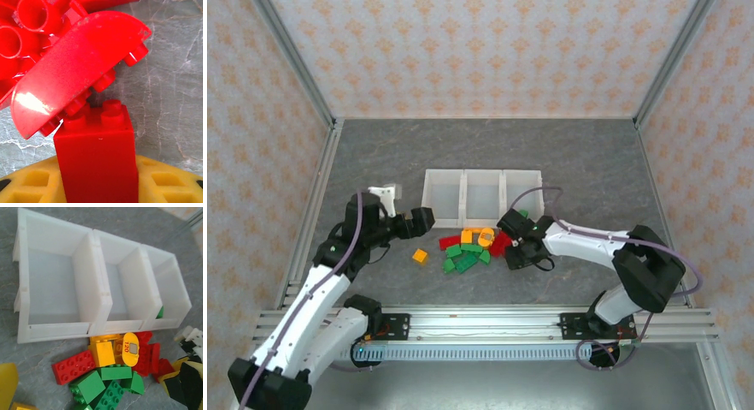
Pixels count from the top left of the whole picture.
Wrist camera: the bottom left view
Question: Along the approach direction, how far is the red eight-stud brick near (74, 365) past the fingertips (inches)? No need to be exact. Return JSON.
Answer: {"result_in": 5}

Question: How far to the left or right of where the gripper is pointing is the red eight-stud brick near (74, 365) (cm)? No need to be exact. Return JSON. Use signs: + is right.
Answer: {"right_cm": -4}

